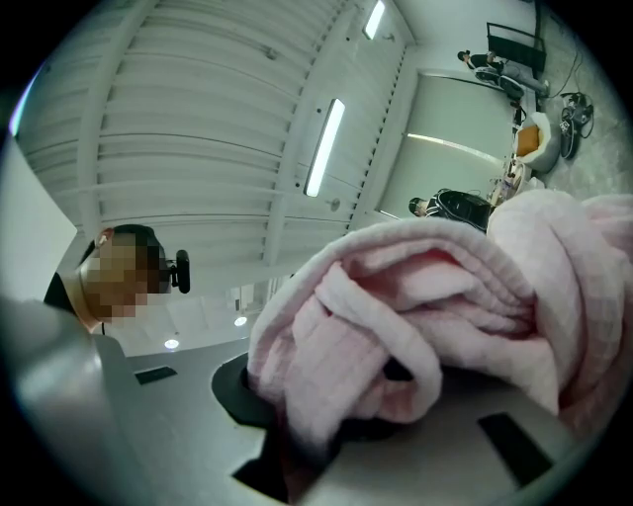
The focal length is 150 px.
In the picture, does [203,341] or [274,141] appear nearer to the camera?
[274,141]

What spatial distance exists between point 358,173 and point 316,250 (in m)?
1.752

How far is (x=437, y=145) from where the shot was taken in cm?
204.2

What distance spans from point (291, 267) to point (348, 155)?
2.131m

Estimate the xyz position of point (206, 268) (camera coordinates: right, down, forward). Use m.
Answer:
(-1.474, 0.172, 1.620)

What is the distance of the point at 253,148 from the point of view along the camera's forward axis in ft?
4.414

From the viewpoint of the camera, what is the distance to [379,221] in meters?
3.007

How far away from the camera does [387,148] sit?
2.540 meters

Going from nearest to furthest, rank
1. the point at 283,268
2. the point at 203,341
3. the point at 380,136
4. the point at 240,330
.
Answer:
the point at 283,268 < the point at 380,136 < the point at 203,341 < the point at 240,330

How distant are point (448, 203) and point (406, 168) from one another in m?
2.117

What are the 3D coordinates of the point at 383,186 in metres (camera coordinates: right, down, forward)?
(1.291, -1.456, 2.887)

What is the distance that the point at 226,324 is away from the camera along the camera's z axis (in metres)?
4.922

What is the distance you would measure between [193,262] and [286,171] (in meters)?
1.558

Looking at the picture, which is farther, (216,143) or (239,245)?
(239,245)

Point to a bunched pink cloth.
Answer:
[426,296]

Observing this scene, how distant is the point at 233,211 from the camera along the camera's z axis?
5.130 feet

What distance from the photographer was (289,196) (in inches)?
68.10

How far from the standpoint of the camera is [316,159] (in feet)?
5.071
